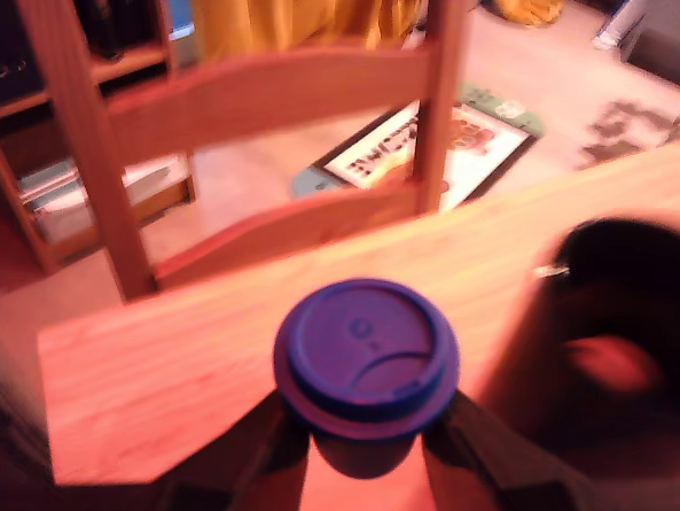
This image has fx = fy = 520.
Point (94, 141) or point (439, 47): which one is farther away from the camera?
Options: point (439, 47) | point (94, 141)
point (439, 47)

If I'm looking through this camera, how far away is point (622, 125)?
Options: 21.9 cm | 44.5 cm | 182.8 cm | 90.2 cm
182.8 cm

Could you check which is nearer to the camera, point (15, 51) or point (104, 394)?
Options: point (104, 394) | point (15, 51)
point (104, 394)

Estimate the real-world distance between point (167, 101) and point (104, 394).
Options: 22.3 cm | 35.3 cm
22.3 cm

